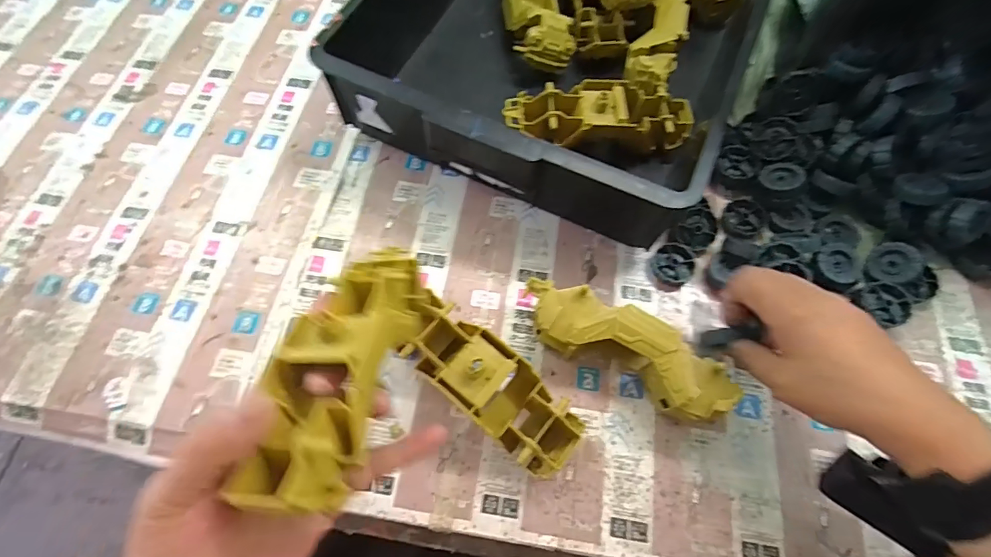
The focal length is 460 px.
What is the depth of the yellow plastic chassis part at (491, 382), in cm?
35.5
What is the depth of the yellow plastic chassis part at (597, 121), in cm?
45.3
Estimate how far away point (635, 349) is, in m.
0.34
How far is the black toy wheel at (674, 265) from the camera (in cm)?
42.2
